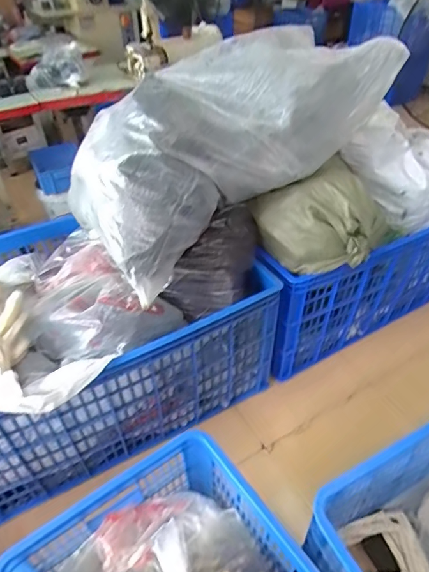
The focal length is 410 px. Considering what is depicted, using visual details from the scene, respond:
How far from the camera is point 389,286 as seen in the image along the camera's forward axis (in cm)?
153.0

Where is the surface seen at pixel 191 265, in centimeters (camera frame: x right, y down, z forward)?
(-6.4, -5.9, 114.9)

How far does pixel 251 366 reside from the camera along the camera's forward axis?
1408mm

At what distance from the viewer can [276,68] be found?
37.73 inches

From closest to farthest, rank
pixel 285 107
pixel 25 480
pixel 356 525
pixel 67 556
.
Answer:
pixel 67 556
pixel 356 525
pixel 285 107
pixel 25 480

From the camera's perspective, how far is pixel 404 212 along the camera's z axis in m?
1.396

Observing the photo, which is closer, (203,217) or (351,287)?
(203,217)

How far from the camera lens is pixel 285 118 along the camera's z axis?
1.003 meters

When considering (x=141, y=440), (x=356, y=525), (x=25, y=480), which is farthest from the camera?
(x=141, y=440)

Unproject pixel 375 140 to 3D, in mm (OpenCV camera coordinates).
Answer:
(534, -483, 1354)

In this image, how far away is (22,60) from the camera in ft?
7.600

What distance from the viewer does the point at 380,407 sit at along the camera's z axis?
147.6 cm

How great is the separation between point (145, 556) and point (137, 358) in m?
0.452

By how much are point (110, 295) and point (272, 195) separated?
1.788 ft

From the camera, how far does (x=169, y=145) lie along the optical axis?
3.123 feet

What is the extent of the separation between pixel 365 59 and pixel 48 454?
4.296 ft

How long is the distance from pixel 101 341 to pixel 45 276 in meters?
0.400

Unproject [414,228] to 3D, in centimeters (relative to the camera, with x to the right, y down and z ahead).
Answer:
(70.3, -20.1, 143.0)

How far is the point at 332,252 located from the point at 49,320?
2.660ft

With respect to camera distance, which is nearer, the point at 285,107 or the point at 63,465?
the point at 285,107

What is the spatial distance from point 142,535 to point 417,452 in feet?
1.811

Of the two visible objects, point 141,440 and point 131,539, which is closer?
point 131,539

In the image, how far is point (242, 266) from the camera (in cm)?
126.2
